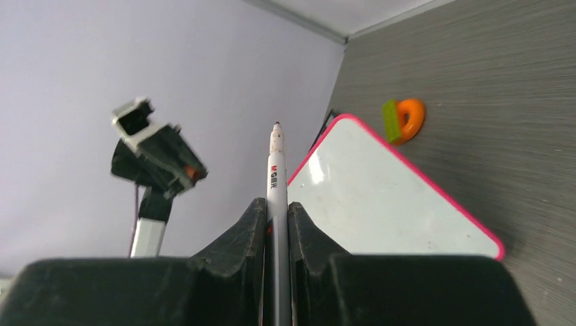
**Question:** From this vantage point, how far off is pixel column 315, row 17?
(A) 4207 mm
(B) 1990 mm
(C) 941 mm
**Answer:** C

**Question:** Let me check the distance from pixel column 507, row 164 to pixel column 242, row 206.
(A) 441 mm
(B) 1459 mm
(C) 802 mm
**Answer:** C

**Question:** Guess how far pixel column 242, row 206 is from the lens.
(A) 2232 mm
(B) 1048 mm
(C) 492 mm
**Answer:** B

